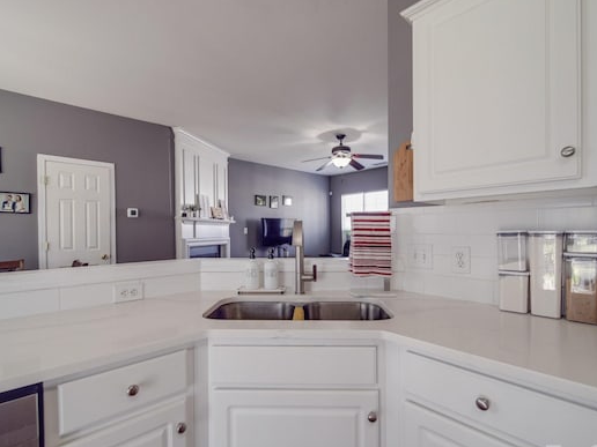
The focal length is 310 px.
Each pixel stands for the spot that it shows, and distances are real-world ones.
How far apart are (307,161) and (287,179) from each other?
1134mm

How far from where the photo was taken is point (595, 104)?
84 centimetres

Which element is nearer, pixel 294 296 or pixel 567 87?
pixel 567 87

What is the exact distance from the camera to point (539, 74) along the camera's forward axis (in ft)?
3.03

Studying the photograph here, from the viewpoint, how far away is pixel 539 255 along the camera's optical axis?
110 centimetres

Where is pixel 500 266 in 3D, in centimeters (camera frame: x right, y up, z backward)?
(77, -17, -119)

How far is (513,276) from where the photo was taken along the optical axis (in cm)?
114

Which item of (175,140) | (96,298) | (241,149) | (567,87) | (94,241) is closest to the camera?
(567,87)

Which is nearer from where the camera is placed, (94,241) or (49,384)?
(49,384)

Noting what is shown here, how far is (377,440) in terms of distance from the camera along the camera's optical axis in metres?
0.97

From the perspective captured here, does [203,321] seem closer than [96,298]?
Yes

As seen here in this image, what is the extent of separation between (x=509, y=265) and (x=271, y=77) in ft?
9.01

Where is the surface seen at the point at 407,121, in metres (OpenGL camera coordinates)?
(0.58, 0.54, -1.68)

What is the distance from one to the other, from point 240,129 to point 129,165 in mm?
1618

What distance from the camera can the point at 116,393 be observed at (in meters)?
0.82

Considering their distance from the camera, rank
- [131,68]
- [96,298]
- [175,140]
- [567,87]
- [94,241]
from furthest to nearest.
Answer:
[175,140] → [94,241] → [131,68] → [96,298] → [567,87]

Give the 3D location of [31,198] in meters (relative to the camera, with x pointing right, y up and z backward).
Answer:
(-2.97, 0.28, -3.40)

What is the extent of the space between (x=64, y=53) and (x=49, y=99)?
126cm

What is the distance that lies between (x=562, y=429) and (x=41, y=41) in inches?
147

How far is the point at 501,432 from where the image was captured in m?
0.72

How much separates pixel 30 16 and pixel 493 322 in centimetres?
335

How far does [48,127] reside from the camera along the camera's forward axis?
11.8ft

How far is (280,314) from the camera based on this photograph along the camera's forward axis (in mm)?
1472
